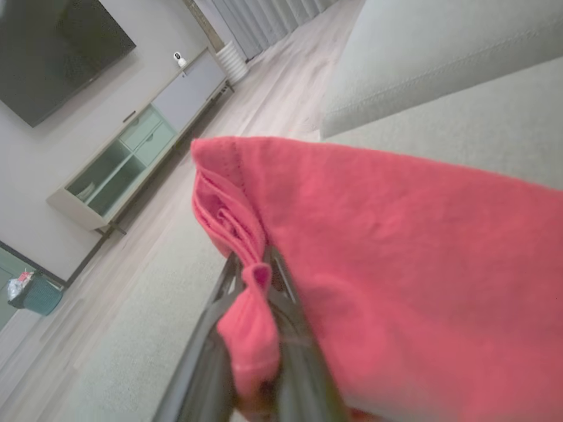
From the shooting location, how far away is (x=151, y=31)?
2.78 meters

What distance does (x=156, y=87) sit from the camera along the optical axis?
2.74 meters

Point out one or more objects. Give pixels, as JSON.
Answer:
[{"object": "garment", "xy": [402, 264]}]

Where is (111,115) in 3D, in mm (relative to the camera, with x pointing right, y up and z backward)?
(-1437, 817, -2365)

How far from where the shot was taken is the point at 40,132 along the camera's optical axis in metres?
1.94

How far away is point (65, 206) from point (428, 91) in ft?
7.50

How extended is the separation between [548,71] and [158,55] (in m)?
3.23

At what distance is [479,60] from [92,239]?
247.4cm

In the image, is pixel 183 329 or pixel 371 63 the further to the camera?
pixel 371 63

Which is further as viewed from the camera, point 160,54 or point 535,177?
point 160,54

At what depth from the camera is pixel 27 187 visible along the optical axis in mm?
1846

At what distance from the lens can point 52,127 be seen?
200.7 centimetres

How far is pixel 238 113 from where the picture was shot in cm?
240.1

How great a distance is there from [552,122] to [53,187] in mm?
2555

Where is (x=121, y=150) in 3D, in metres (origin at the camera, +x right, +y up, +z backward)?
(-1.201, 0.456, -2.095)

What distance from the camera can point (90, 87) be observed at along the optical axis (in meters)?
2.25

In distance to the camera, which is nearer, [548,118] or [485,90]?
[548,118]

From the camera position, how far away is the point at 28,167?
1.86 m
